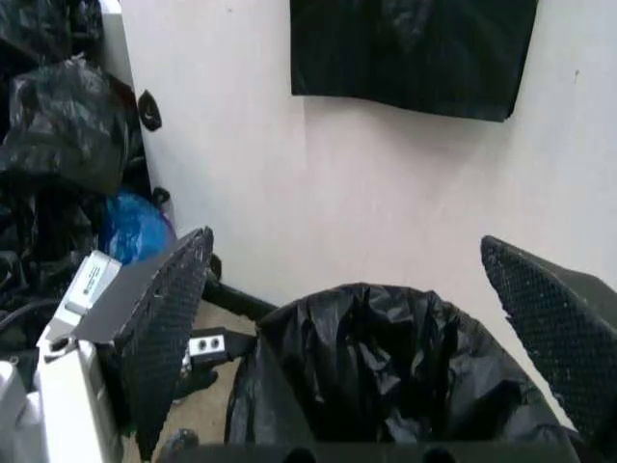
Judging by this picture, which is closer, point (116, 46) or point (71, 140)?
point (71, 140)

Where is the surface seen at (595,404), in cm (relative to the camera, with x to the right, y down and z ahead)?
(6.8, 3.0, 7.2)

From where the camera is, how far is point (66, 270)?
495 mm

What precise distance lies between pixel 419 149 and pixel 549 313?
0.41 metres

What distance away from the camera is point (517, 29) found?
339 millimetres

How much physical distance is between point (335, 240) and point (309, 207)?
6.5 cm

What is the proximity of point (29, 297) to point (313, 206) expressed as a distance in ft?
1.53

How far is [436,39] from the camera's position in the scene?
37.5cm

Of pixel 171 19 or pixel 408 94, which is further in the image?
pixel 171 19

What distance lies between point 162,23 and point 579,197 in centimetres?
71.1

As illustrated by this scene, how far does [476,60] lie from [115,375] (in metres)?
0.42

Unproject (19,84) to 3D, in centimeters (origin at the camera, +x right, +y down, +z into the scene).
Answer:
(-52.3, -20.5, 57.0)

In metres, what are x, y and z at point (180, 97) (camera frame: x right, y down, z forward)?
(-0.254, -0.208, 0.640)

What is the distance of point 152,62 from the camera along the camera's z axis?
0.64 m

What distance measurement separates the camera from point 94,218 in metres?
0.58

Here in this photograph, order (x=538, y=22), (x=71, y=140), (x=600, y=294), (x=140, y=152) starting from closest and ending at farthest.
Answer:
(x=600, y=294) → (x=538, y=22) → (x=71, y=140) → (x=140, y=152)

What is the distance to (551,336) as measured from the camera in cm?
8.4

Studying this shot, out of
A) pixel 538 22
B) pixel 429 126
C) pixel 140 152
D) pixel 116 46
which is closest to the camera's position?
pixel 538 22

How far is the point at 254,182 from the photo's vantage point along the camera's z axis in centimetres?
62.2

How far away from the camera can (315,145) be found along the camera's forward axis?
53.6cm

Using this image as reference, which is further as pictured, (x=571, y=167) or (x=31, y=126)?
(x=31, y=126)

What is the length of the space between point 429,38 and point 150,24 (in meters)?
0.53

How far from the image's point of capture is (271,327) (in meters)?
0.30
